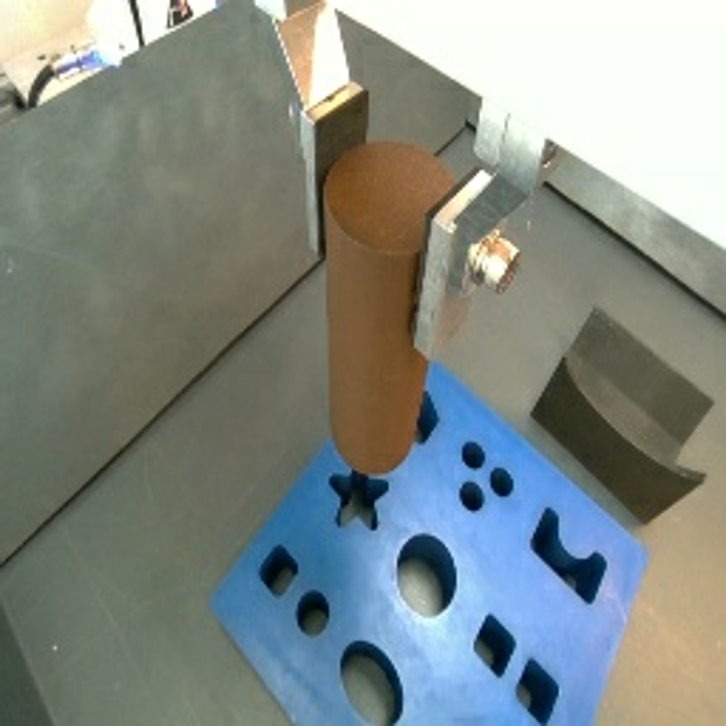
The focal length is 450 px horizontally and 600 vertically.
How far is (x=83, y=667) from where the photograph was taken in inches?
13.00

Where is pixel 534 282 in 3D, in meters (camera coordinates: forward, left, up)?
(0.513, -0.209, 0.073)

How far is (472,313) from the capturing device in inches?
19.22

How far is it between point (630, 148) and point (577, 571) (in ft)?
1.152

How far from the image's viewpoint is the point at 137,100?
309 millimetres

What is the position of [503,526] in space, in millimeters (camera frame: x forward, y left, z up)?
(335, -113, -91)

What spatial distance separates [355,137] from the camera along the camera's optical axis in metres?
0.144

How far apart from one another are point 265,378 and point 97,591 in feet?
0.638

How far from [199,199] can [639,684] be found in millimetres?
458

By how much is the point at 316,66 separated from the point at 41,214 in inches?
9.97

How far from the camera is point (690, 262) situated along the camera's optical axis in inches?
20.34

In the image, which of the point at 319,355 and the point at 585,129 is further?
the point at 319,355

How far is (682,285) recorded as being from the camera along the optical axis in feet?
1.717

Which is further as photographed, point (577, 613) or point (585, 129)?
point (577, 613)

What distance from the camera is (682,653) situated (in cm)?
34.6

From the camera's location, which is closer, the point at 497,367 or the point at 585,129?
the point at 585,129

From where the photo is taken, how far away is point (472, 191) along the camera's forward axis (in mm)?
116

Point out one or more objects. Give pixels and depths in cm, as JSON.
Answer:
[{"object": "brown round cylinder", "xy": [370, 341], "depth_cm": 14.4}]
